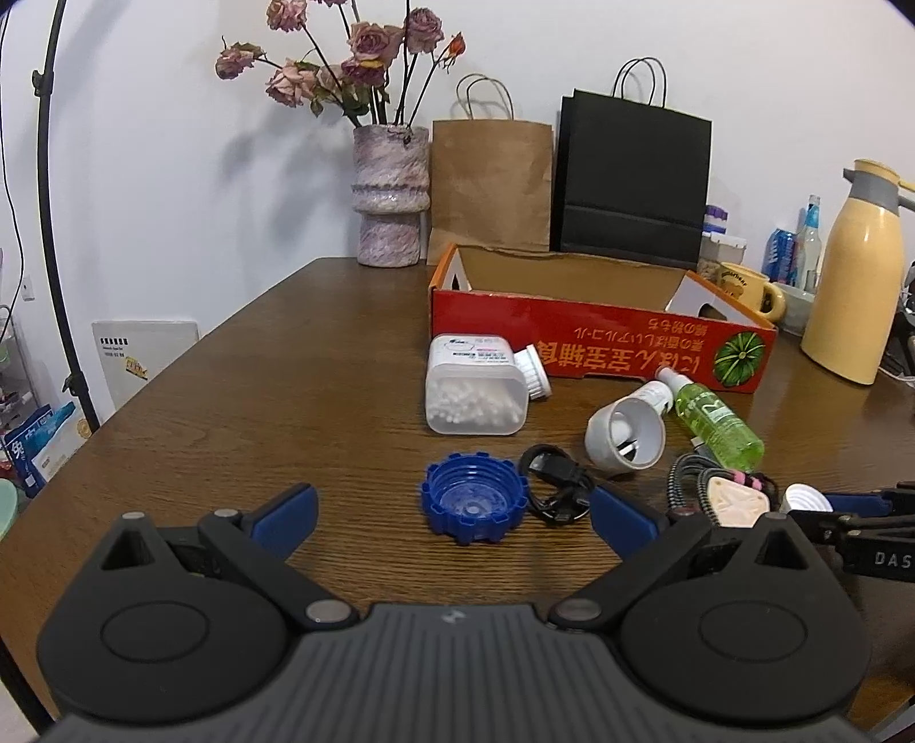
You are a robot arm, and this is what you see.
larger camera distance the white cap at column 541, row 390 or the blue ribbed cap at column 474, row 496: white cap
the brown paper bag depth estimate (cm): 65.0
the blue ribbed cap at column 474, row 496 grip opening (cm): 5.2
